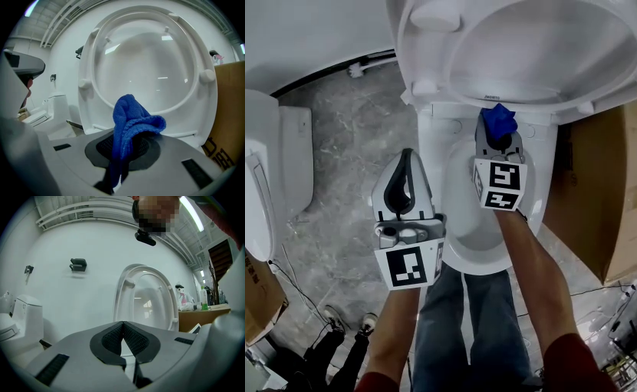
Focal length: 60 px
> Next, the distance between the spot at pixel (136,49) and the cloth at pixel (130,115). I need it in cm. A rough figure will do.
22 cm
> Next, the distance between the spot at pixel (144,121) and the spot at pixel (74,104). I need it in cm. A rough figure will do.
105 cm
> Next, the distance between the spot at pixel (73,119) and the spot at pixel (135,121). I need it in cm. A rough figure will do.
125 cm
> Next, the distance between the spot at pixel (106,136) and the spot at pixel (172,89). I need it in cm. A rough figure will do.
19 cm
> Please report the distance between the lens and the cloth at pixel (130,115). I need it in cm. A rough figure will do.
9 cm
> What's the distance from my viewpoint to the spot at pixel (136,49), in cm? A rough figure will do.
17 cm
